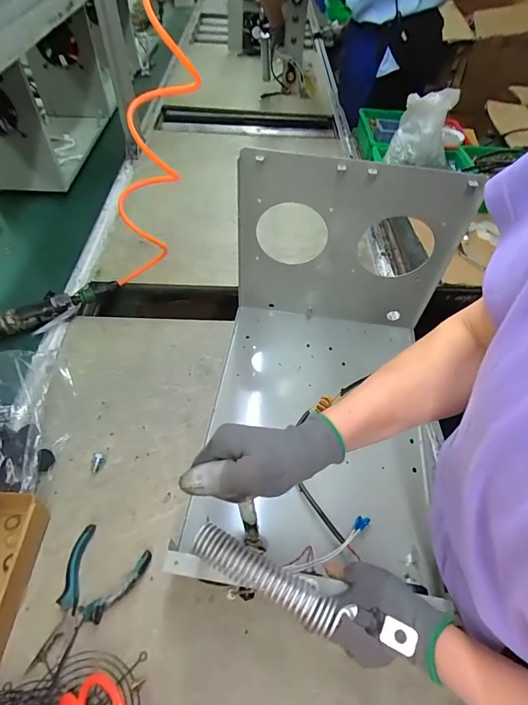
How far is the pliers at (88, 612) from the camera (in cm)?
45.7
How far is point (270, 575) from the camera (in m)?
0.344
